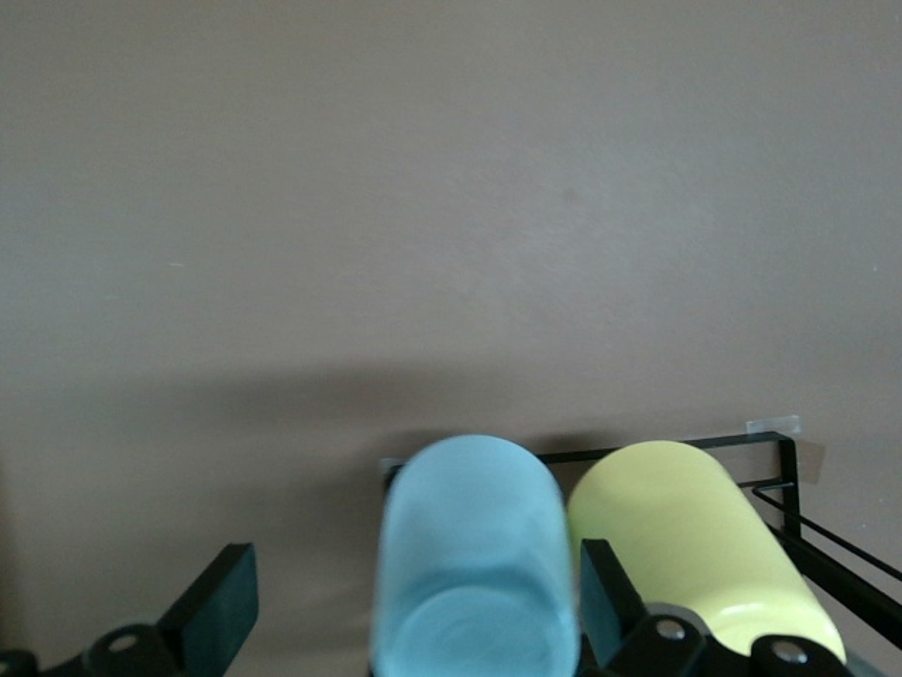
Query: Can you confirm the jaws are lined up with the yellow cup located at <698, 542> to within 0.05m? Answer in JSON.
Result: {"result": false}
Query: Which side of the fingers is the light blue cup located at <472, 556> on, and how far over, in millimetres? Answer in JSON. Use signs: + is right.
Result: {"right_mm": 16}
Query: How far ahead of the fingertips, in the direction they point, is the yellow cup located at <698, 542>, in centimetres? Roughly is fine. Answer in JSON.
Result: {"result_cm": 1}
